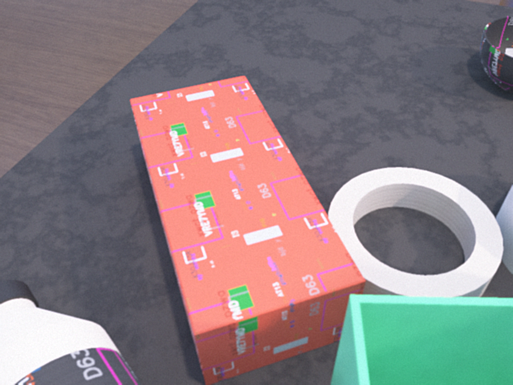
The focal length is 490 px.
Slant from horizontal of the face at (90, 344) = 47°
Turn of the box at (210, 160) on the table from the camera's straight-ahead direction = 18°
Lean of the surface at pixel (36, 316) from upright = 48°
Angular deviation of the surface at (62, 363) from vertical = 70°
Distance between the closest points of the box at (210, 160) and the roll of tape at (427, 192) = 0.9 cm
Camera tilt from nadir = 44°
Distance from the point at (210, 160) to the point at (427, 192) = 15.1 cm
